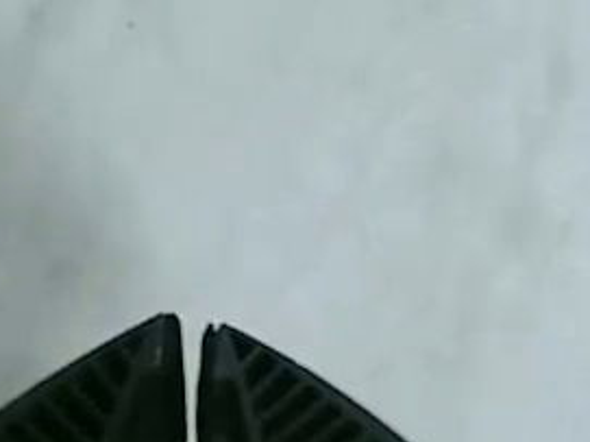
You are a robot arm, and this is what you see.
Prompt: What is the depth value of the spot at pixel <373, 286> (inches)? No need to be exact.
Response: 6 in.

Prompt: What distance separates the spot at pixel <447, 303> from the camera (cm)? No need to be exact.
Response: 15 cm.

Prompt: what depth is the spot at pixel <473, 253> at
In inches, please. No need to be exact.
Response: 6 in.

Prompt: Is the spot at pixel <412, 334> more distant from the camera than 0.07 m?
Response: Yes.

